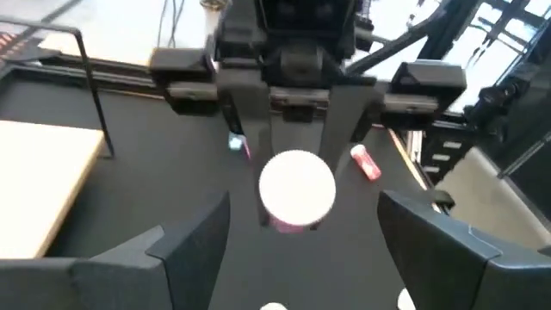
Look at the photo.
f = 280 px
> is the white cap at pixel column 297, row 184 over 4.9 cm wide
No.
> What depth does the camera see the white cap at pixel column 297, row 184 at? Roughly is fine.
The z-distance from the camera to the white cap at pixel column 297, row 184 is 10 cm.
